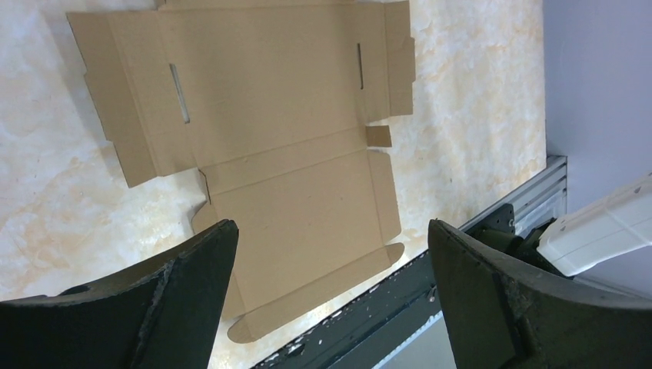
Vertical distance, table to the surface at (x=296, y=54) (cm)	0.0
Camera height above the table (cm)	31.9
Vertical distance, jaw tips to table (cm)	19.9
